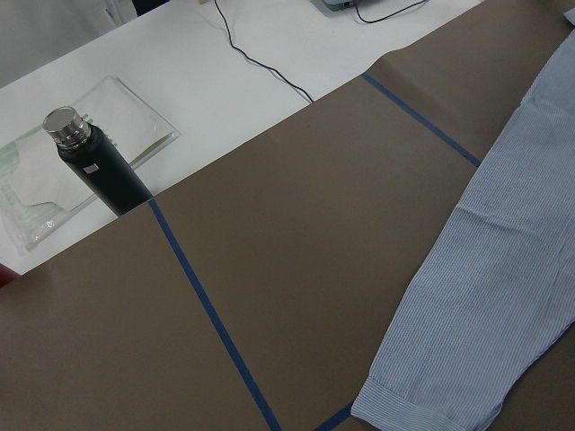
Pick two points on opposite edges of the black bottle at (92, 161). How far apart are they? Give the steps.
True size ≈ 6.7 cm
Endpoints: (78, 176), (111, 144)
Size in pixels = sqrt((111 - 78)^2 + (176 - 144)^2) = 46 px
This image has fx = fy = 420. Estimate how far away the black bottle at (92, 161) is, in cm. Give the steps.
Depth = focal length * true size / size in pixels = 420 * 6.7 / 46 = 61.2 cm
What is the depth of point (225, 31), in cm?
100.3
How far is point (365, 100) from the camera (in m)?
0.664
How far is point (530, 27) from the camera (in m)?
0.686
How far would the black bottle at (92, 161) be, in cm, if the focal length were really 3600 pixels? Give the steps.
Depth = focal length * true size / size in pixels = 3600 * 6.7 / 46 = 524.3 cm
